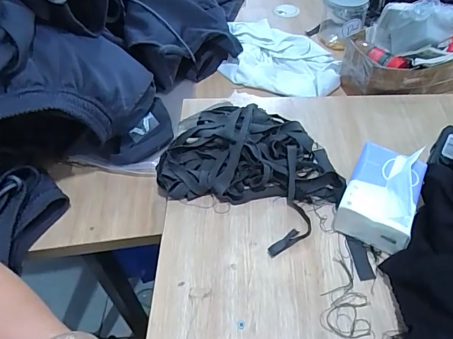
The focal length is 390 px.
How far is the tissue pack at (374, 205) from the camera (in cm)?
49.3
